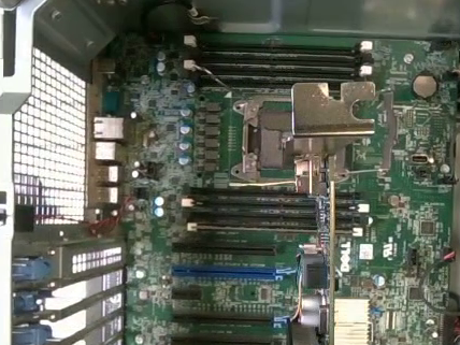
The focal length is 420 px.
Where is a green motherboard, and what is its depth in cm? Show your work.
Pixel: (215, 240)
Endpoints: (124, 213), (450, 223)
Span in pixels = √((450 - 124)² + (223 - 213)²) = 326 px
Physical span ≈ 28.3 cm
Distance from the camera = focal length · physical span / span in pixels = 420 · 28.3 / 326 = 36.5 cm
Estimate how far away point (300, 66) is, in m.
0.36
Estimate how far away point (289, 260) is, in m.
0.37
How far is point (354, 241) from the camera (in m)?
0.37
